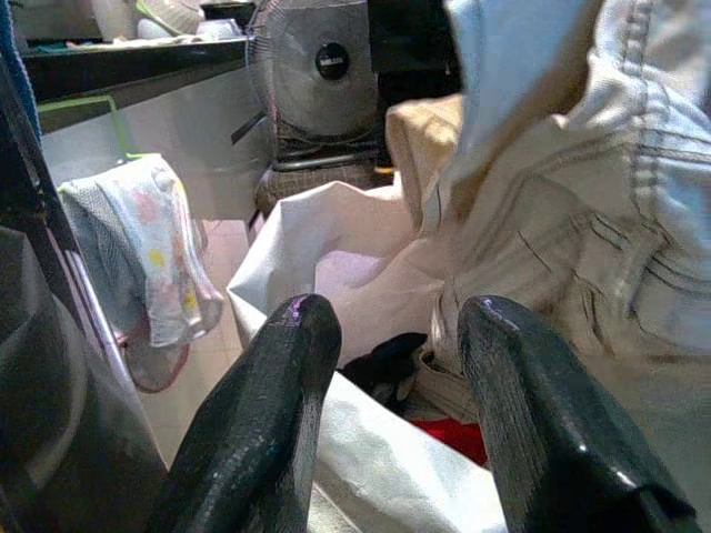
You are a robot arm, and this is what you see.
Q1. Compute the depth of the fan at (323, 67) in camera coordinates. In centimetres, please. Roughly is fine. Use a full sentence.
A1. The fan at (323, 67) has a depth from the camera of 116cm.

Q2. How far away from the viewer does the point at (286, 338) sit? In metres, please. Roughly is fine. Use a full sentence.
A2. In this image, the depth of the point at (286, 338) is roughly 0.08m.

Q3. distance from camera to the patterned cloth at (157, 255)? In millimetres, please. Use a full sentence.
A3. Seen from the camera, the patterned cloth at (157, 255) lies at a depth of 512mm.

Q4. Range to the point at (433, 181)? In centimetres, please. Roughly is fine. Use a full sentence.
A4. In this image, the depth of the point at (433, 181) is roughly 25cm.

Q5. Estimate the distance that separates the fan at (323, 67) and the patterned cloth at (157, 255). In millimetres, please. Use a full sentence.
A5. The actual distance between the fan at (323, 67) and the patterned cloth at (157, 255) is close to 843mm.

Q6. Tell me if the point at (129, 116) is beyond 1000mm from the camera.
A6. No

